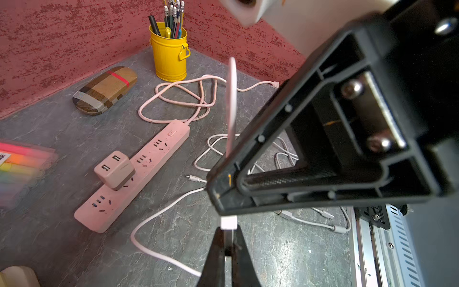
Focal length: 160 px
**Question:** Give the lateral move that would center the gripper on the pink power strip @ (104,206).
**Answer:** Should be 184 millimeters left.

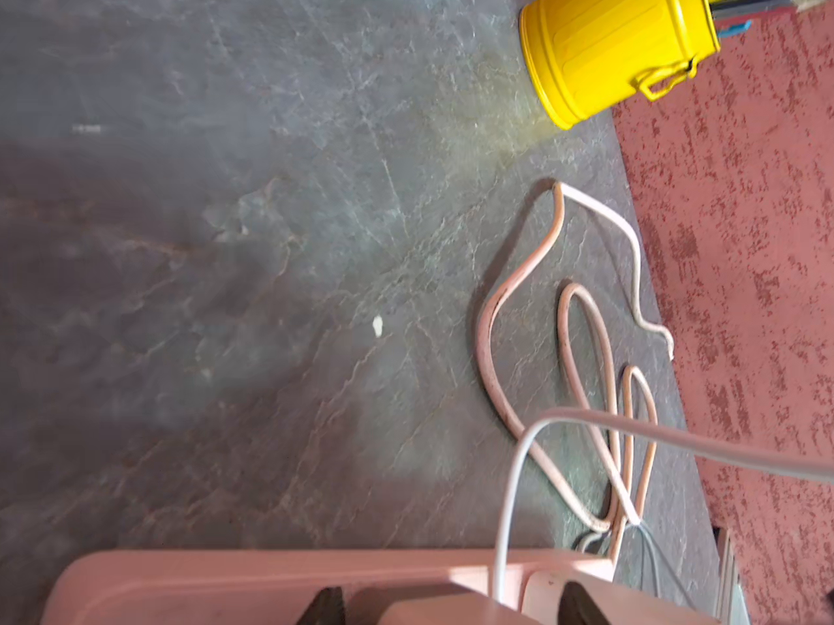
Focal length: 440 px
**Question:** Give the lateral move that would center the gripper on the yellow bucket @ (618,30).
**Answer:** Should be 114 millimeters right.

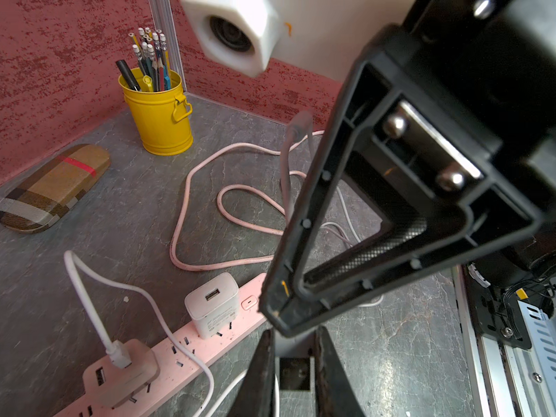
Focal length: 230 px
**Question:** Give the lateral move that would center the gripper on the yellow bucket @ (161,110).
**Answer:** Should be 220 millimeters left.

